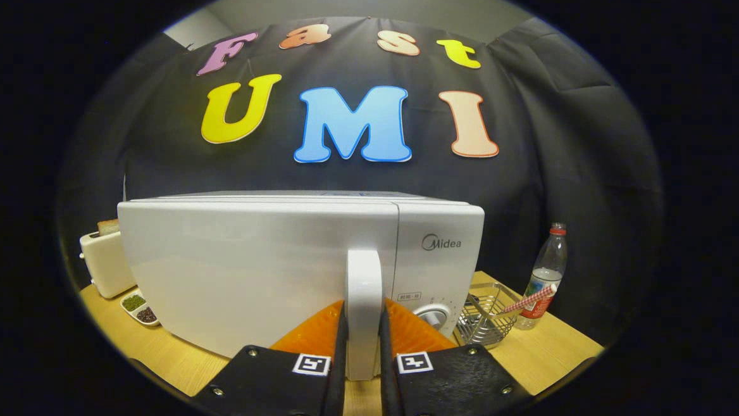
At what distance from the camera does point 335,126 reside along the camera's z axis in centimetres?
57.1

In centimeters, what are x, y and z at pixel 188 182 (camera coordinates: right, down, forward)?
(-61.9, -11.3, 50.7)

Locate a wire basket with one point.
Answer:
(488,313)

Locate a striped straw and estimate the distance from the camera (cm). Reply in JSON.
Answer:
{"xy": [529, 300], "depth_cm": 17.2}

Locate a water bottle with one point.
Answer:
(546,274)

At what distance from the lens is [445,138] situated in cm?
56.5

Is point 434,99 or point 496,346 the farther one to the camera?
point 434,99

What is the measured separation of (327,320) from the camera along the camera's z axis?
0.10 meters

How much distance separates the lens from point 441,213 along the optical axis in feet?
0.44

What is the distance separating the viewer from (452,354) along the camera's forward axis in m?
0.06

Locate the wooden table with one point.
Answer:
(540, 349)

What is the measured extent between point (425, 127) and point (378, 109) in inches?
6.15

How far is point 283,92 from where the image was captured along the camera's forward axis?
560 millimetres

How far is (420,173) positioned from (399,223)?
0.47 m

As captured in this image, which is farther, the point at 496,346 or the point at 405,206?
the point at 496,346

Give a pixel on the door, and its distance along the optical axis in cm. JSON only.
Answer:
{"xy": [250, 268], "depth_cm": 12.3}

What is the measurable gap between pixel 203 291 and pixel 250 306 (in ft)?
0.17

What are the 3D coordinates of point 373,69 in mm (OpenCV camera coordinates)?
(18, -559, 575)

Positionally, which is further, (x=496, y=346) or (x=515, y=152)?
(x=515, y=152)

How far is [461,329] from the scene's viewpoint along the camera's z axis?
23.9 cm

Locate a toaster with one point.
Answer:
(104, 261)

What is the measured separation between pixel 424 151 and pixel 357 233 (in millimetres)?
514

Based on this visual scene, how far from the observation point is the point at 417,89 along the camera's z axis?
57.3cm
